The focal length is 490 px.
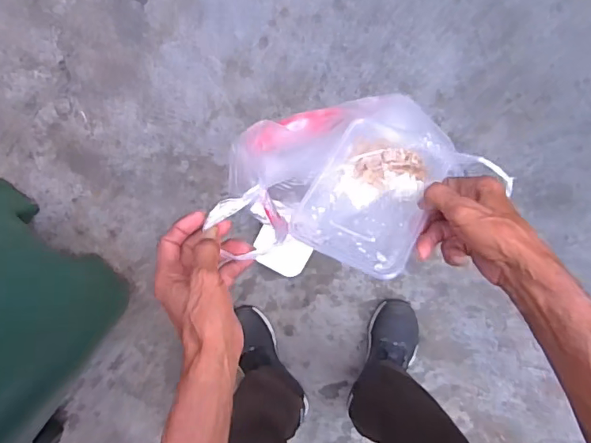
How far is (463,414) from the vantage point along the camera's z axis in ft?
3.78

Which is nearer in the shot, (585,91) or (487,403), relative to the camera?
(585,91)

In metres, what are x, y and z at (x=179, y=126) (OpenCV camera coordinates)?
(-0.248, -0.204, 1.044)

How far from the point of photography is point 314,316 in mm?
1103

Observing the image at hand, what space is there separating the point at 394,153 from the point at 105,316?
0.71 meters

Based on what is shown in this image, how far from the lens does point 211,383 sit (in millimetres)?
405

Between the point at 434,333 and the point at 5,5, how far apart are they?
1.17 metres

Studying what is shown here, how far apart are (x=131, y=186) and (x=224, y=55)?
0.34 m

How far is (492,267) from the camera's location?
0.44m

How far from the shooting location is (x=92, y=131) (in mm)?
1046

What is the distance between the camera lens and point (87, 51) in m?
1.02

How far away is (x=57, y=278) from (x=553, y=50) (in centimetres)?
102.1

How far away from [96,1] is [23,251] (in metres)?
0.57

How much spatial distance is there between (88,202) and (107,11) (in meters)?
0.41

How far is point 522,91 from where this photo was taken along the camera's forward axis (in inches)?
40.80

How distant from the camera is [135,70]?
1027 millimetres

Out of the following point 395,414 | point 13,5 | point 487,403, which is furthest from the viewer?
point 487,403

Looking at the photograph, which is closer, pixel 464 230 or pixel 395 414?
pixel 464 230

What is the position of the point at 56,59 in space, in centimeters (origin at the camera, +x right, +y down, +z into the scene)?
(-50.9, -34.4, 102.4)

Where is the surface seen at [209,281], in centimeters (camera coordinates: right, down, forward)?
(-7.4, 5.1, 42.1)

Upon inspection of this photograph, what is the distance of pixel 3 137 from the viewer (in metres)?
1.05

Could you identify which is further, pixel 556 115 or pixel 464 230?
pixel 556 115

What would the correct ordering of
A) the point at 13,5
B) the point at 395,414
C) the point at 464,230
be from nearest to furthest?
the point at 464,230 → the point at 395,414 → the point at 13,5
